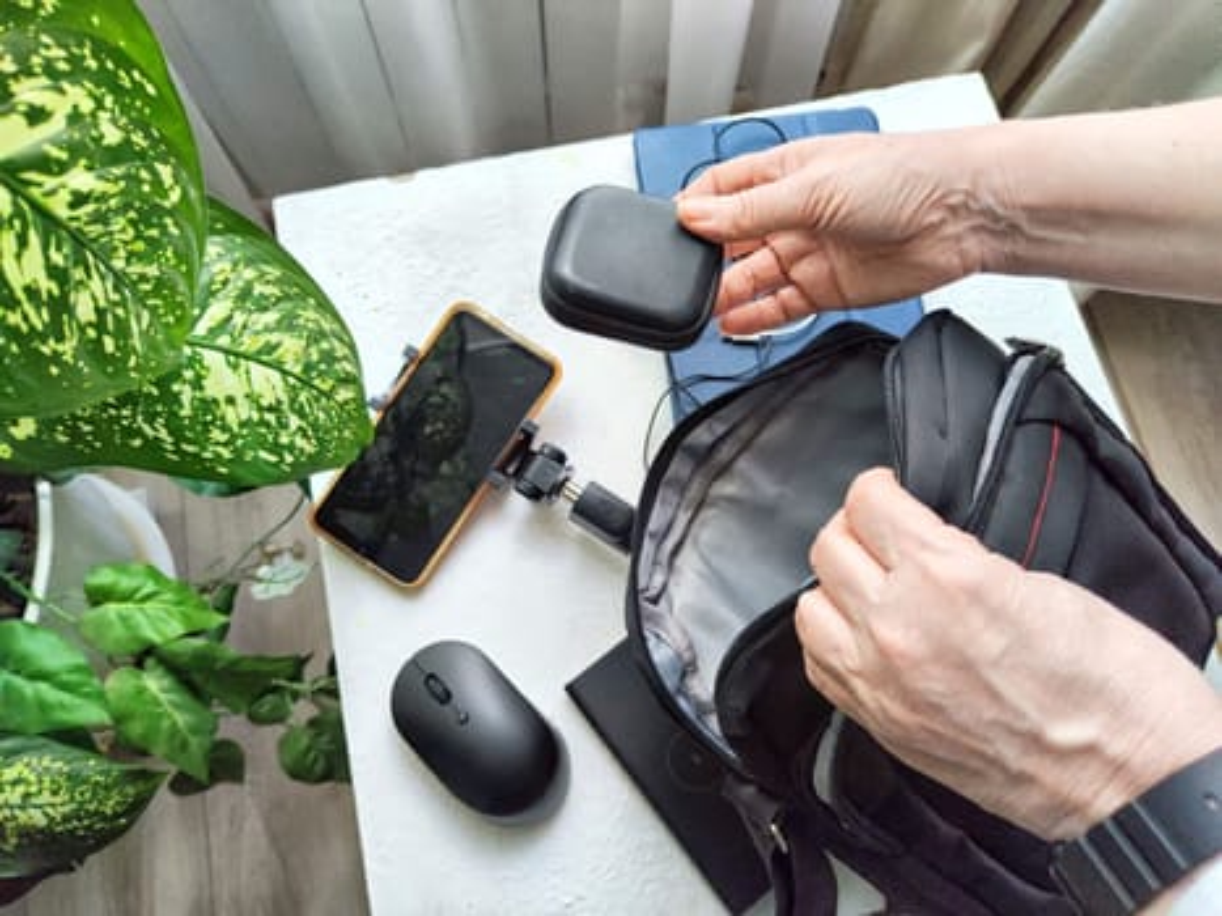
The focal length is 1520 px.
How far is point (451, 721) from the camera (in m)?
0.787
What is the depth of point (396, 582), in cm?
83.9
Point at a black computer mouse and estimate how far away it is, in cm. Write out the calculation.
Location: (480, 734)
Opposite edges: (409, 660), (550, 812)
Size in the image = sqrt((550 - 409)^2 + (812 - 660)^2) = 207 px
Actual size ≈ 10.7 cm
Distance = focal length * actual size / size in the image = 1520 * 10.7 / 207 = 78.6 cm
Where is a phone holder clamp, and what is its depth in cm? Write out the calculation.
Location: (561, 485)
Opposite edges: (508, 448), (631, 535)
Size in the image = sqrt((631 - 508)^2 + (535 - 448)^2) = 151 px
Actual size ≈ 8.3 cm
Distance = focal length * actual size / size in the image = 1520 * 8.3 / 151 = 83.5 cm
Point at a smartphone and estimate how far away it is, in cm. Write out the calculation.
Location: (435, 446)
Opposite edges: (362, 561), (511, 331)
Size in the image = sqrt((511 - 362)^2 + (561 - 331)^2) = 274 px
Actual size ≈ 15.6 cm
Distance = focal length * actual size / size in the image = 1520 * 15.6 / 274 = 86.5 cm
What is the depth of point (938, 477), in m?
0.690
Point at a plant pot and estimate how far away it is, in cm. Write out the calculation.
Location: (98, 537)
Opposite edges: (27, 613), (142, 501)
Size in the image = sqrt((142 - 27)^2 + (613 - 501)^2) = 161 px
Actual size ≈ 9.4 cm
Distance = focal length * actual size / size in the image = 1520 * 9.4 / 161 = 88.7 cm
